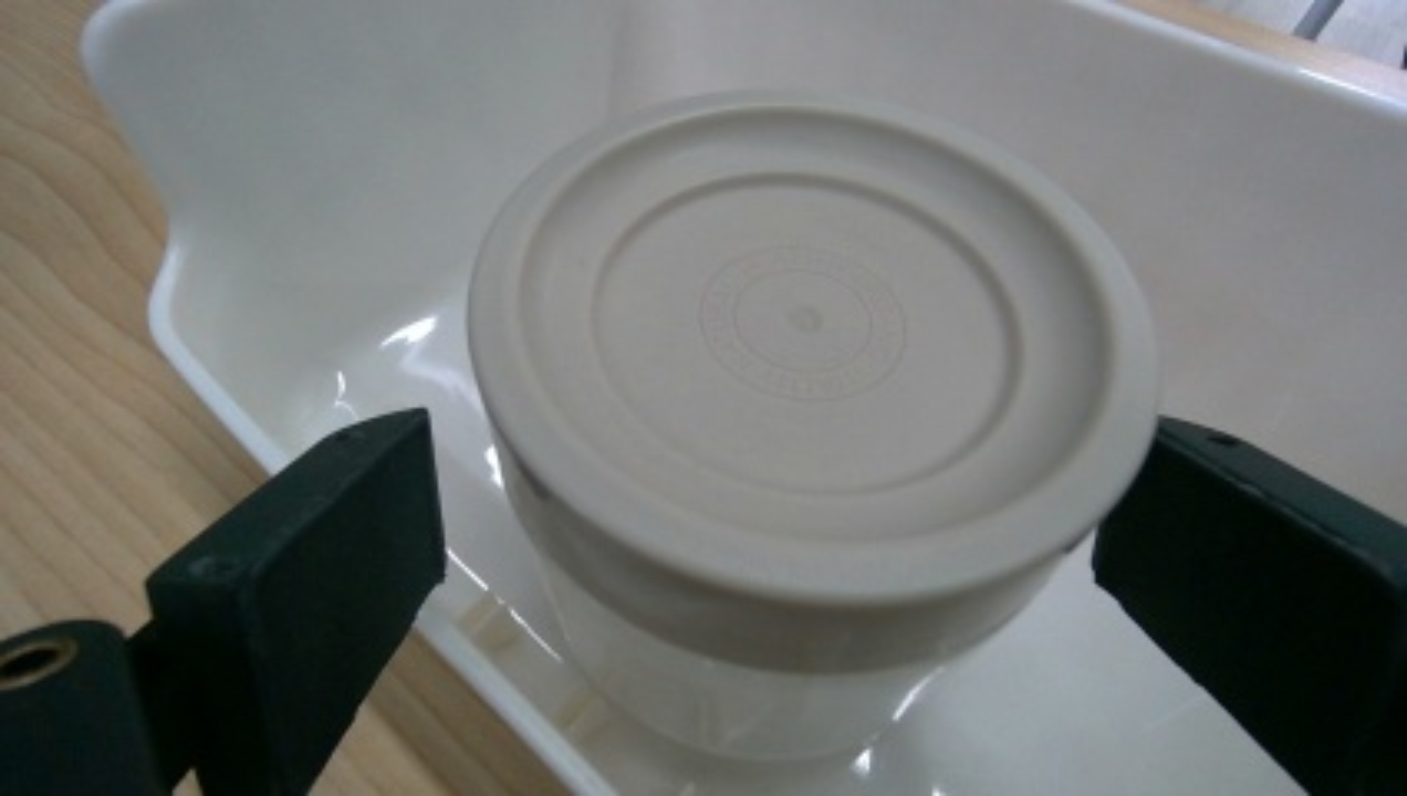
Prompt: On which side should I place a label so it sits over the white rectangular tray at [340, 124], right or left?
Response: left

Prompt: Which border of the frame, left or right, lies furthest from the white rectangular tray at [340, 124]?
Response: right

